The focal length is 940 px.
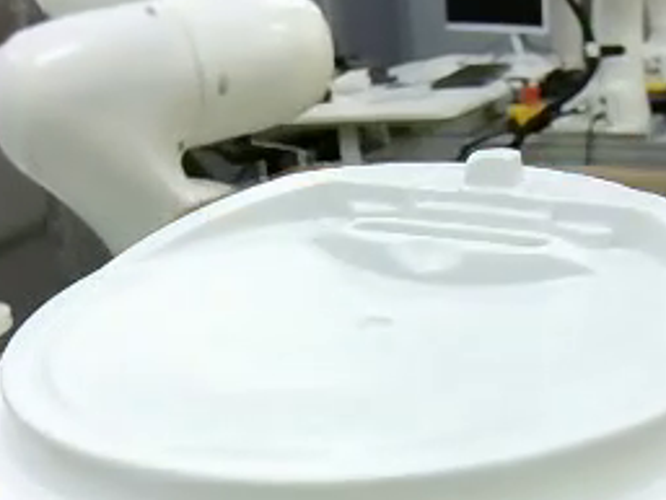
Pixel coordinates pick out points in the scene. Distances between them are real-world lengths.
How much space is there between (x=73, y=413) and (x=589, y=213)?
0.214 feet

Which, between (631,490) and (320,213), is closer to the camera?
(631,490)

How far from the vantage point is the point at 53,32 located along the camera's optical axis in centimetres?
59.1

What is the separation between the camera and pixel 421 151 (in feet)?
7.523

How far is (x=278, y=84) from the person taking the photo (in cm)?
67.7

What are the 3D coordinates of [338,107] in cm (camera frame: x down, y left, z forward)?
(-35.0, -1.1, 230.4)

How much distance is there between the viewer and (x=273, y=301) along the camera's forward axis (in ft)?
0.329

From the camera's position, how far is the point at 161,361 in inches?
3.48

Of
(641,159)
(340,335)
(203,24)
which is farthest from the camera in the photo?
(641,159)

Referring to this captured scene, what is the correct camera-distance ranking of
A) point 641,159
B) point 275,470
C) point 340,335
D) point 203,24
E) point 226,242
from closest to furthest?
point 275,470 → point 340,335 → point 226,242 → point 203,24 → point 641,159

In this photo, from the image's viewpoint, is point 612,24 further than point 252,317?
Yes

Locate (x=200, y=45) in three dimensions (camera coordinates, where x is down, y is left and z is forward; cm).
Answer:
(-13.9, 8.8, 62.6)

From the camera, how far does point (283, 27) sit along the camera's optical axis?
0.669 metres

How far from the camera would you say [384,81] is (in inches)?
106.24

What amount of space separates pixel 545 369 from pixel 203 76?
573 millimetres

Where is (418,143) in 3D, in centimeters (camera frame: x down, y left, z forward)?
(-26.1, -20.5, 229.5)

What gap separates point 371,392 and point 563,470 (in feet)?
0.060

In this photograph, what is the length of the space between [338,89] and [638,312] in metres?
2.545

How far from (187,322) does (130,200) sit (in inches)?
21.52

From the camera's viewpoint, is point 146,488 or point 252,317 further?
point 252,317

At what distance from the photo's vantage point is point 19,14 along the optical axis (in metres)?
3.694

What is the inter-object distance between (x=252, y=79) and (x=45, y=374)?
58.5cm

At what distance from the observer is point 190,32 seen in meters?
0.625
